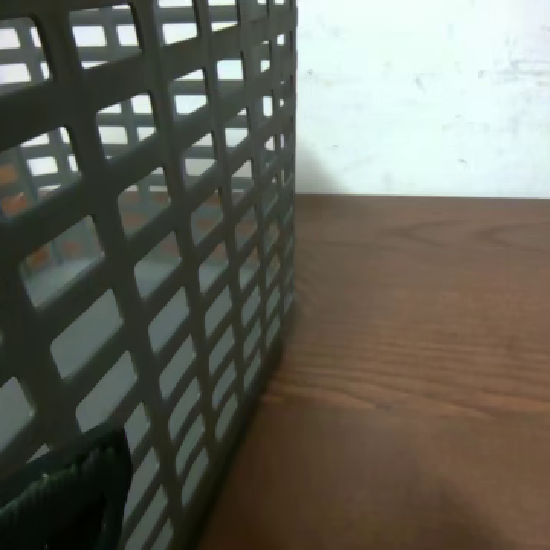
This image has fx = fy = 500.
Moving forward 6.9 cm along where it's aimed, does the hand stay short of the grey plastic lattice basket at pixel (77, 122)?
no

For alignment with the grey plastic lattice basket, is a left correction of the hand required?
yes

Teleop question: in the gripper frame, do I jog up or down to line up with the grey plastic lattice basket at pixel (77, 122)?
up

